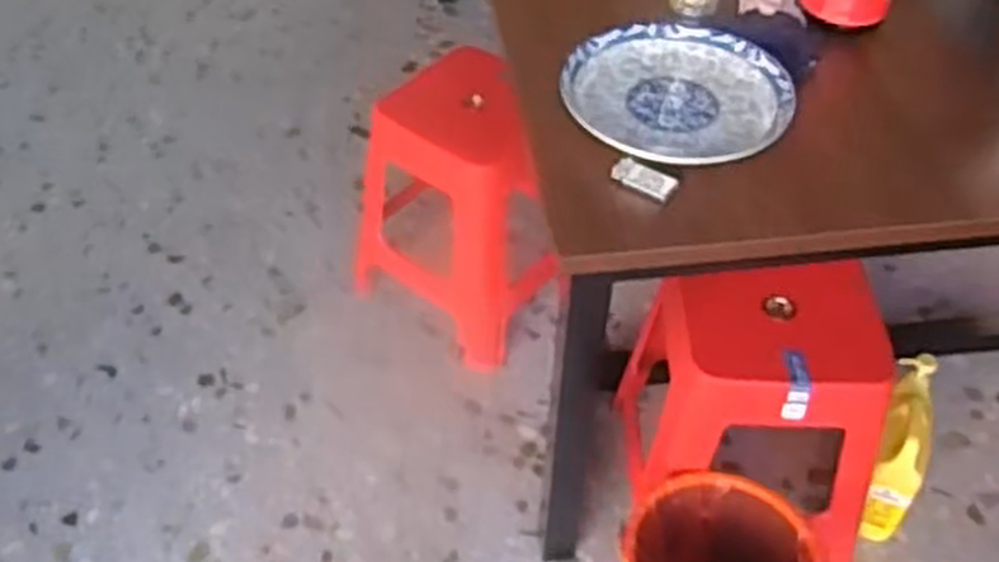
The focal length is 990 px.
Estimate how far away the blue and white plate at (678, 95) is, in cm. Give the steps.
Edges: (559, 95), (797, 95)
Actual size ≈ 28.6 cm
Size in the image = 797 - 559 = 238 px
Distance = focal length × actual size / size in the image = 990 × 28.6 / 238 = 119.0 cm
